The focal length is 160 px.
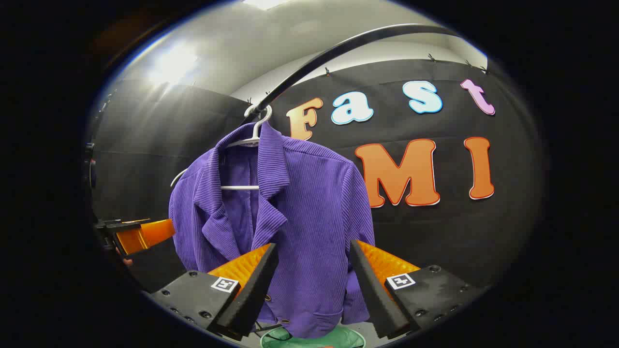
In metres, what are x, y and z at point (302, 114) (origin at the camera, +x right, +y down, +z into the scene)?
(-0.054, -0.475, 0.948)

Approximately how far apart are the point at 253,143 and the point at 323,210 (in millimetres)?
198

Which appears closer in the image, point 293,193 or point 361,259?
point 361,259

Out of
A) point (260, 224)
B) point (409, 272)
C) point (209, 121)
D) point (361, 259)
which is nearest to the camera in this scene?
point (409, 272)

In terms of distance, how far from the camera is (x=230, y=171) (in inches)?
11.23

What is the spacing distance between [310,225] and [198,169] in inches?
9.84

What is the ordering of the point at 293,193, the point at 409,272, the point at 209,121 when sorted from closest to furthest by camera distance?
the point at 409,272 < the point at 293,193 < the point at 209,121

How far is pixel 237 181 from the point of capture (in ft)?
0.932

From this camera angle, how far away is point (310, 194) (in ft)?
0.811

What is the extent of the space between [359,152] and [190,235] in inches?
28.58

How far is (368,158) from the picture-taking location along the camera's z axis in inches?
26.59

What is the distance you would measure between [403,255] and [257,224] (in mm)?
690

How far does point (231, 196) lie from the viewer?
0.912 feet

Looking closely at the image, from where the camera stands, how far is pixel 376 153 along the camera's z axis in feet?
2.148

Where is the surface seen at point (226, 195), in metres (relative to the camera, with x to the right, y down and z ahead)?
(-0.168, 0.040, 0.274)

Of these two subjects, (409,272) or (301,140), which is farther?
(301,140)

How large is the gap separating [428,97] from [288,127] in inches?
35.05

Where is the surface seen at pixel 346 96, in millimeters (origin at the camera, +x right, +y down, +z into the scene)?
(210, -540, 779)

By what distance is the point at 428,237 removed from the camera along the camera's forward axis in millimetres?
485

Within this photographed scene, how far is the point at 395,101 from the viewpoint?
61.1 centimetres

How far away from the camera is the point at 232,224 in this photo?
0.859ft

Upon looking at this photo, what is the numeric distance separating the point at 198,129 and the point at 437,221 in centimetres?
144.2
